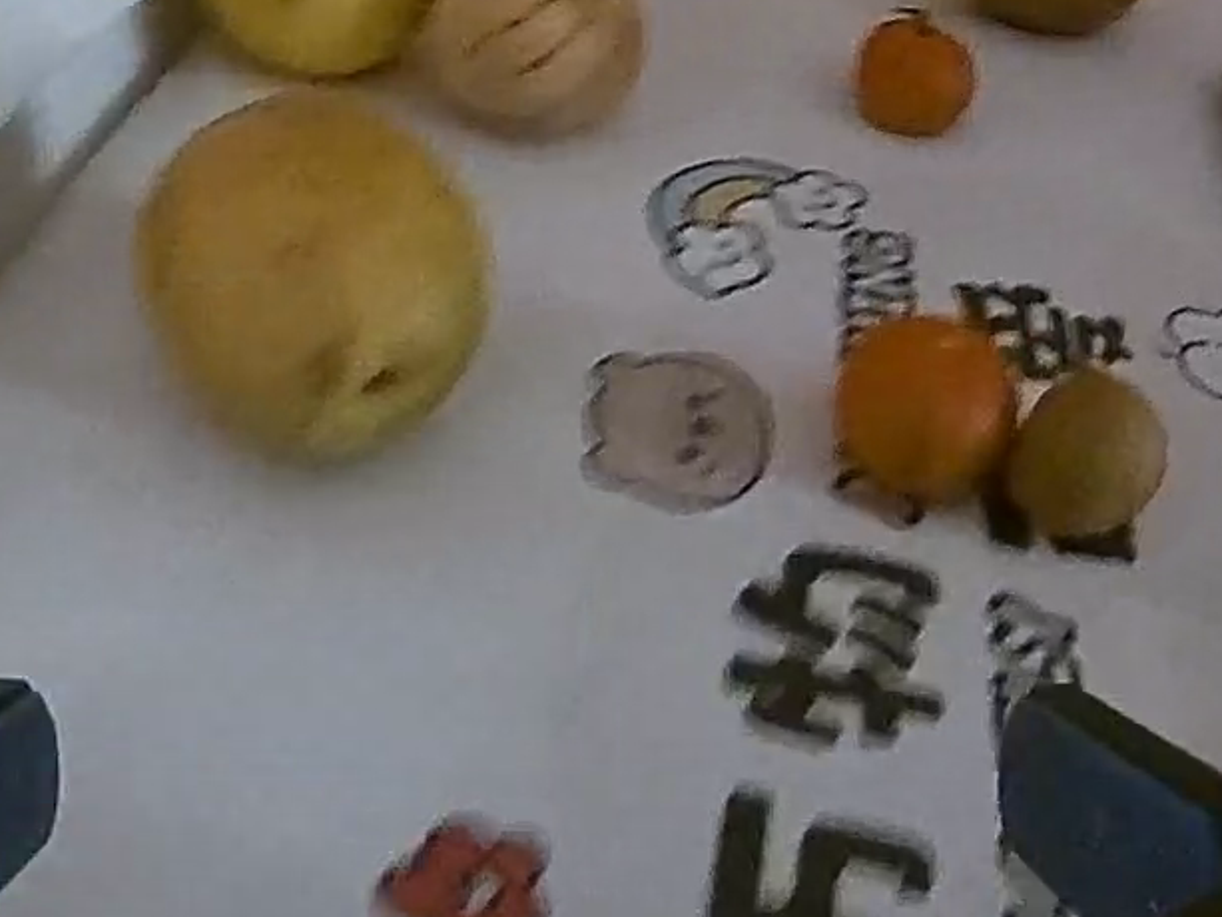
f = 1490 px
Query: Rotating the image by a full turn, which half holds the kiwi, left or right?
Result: right
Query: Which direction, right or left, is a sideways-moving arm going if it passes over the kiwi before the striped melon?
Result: left
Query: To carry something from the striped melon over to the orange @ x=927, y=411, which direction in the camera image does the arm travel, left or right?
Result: right
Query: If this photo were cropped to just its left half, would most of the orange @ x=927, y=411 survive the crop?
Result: no
